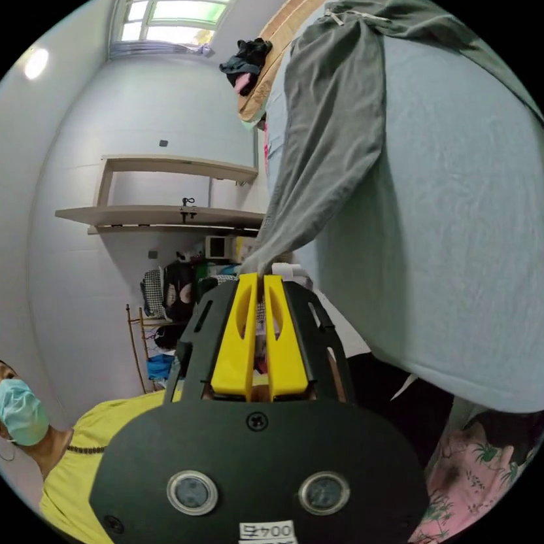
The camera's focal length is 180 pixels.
Q: what is distance of pixel <303, 427> to the camera
I need it in centimetres. Just the number.
A: 4
Q: For this image, is pixel <286, 433> less than 2 cm away from the camera? (Y/N)
A: N.
Q: How far from the camera would you say pixel <282, 416> is, in centimetres? Just the number.
A: 5
Q: Please tell me the depth of pixel <289, 432> as seen from the camera. I need it in centimetres. Just the number.
A: 4
